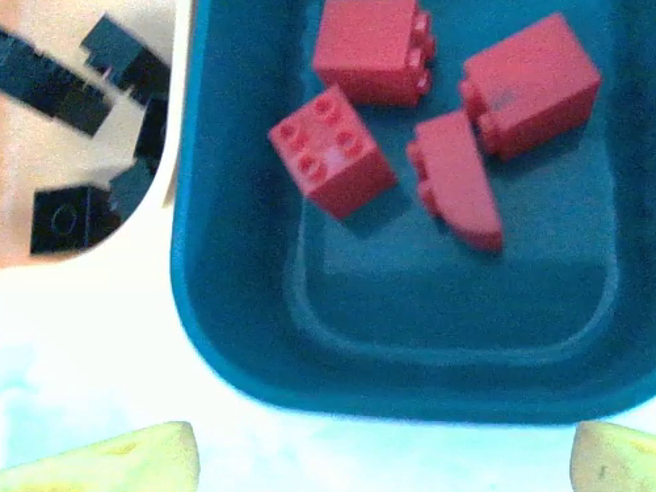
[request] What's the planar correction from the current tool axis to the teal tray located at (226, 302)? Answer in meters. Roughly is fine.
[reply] left 0.05 m / down 0.02 m
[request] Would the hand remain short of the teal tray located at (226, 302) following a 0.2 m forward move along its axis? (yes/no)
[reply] no
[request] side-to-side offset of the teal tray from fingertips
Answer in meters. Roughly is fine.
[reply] left 0.05 m
